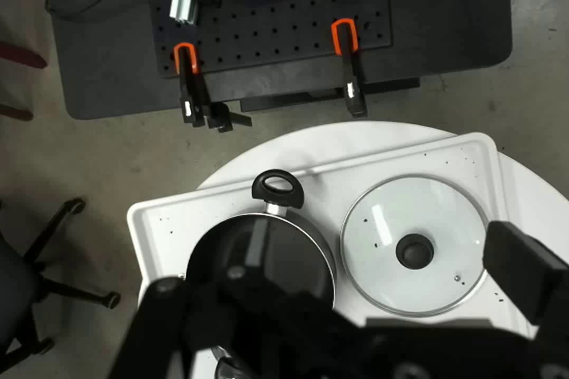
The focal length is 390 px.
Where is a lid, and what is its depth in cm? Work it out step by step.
Location: (415, 224)
Opposite edges: (411, 316), (415, 176)
Apparent size = √((415 - 411)² + (316 - 176)²) = 140 px
Actual size ≈ 25.0 cm
Depth = focal length × actual size / apparent size = 390 × 25.0 / 140 = 69.6 cm
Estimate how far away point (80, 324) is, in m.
1.797
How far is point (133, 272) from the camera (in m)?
1.700
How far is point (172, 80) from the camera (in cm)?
52.4
